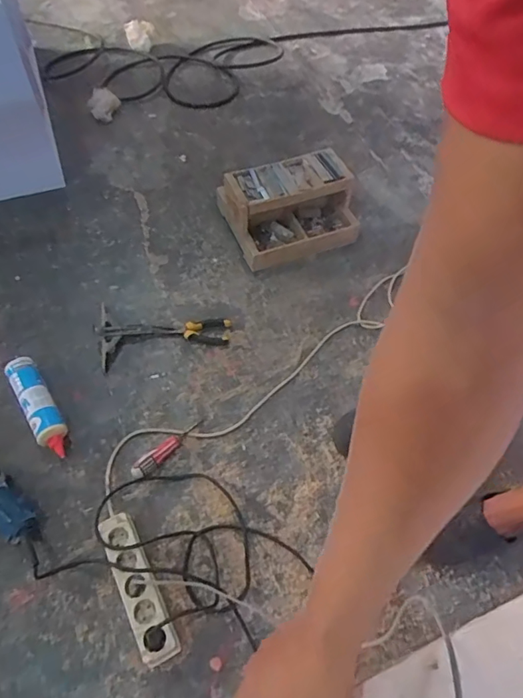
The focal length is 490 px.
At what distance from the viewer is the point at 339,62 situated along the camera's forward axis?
215.5 centimetres

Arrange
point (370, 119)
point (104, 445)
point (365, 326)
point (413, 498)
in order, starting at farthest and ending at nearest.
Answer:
1. point (370, 119)
2. point (365, 326)
3. point (104, 445)
4. point (413, 498)

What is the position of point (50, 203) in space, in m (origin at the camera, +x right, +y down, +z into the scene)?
(-0.677, -0.467, 1.523)

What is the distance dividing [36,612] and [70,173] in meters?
1.303

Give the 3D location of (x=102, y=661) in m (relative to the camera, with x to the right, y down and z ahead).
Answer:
(-0.282, 0.550, 0.890)

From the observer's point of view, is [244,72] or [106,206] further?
[244,72]

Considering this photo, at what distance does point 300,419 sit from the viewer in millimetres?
1157

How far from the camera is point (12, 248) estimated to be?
1.423 metres

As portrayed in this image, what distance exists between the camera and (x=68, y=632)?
908 mm

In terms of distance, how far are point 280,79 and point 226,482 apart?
1.699 metres

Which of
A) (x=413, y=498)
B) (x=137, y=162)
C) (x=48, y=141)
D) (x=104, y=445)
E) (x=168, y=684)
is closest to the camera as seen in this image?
(x=413, y=498)

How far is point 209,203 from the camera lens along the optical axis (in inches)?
60.99

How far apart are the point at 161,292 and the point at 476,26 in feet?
3.955

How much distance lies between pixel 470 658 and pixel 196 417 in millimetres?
797

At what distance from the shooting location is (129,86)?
1.887m

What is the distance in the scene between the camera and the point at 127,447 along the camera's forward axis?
1.100 m

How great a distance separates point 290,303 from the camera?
134.1 cm

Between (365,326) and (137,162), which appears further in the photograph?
(137,162)

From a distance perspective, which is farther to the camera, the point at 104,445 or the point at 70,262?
the point at 70,262

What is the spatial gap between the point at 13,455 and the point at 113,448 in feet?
0.704

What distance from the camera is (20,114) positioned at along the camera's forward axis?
4.331 feet

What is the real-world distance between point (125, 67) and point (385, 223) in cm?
133.0

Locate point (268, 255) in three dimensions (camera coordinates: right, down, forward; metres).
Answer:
(0.018, -0.260, 1.343)
